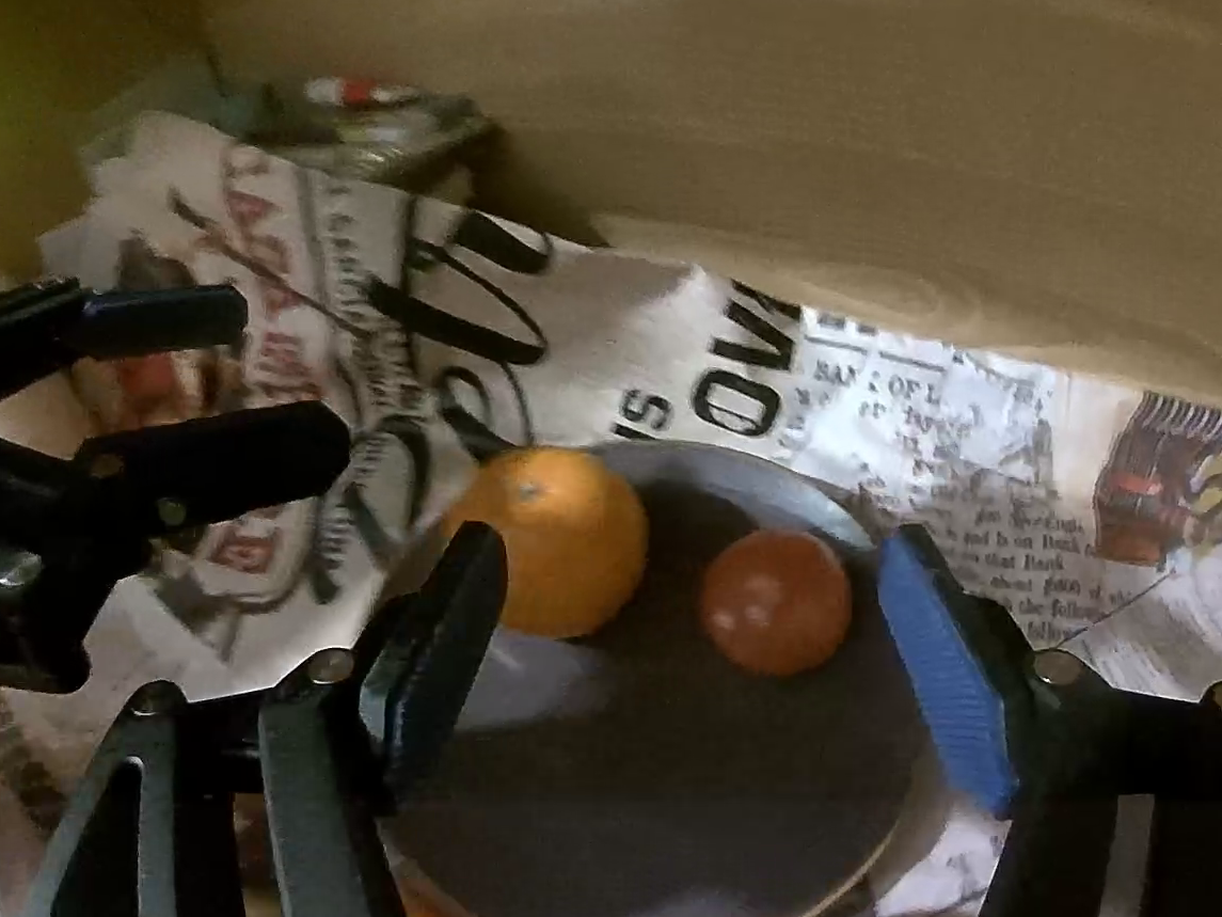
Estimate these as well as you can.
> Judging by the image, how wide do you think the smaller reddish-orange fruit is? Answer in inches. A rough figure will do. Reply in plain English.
Best guess: 2 in.
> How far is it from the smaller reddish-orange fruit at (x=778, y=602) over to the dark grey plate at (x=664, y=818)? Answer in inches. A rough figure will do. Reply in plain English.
That's roughly 3 in.
